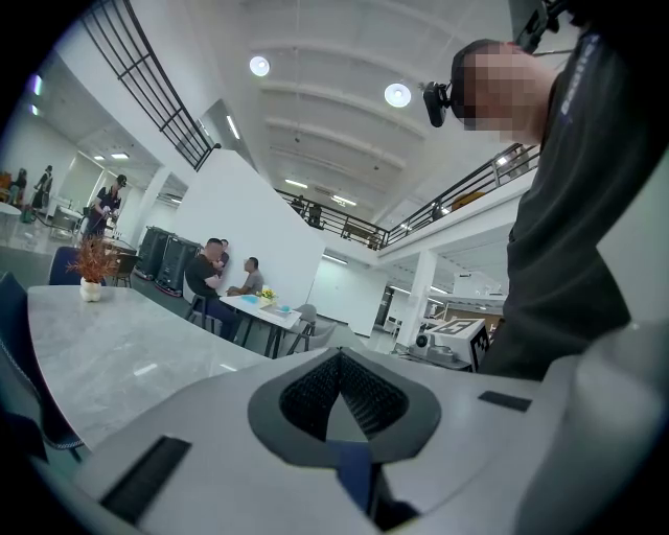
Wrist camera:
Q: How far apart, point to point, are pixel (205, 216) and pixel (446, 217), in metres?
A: ~4.75 m.
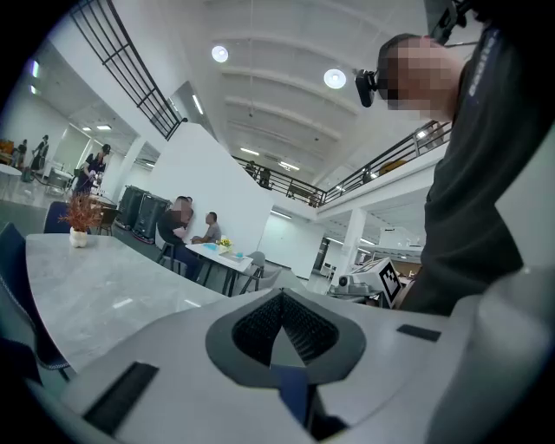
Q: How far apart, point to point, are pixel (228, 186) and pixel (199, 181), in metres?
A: ~0.79 m.
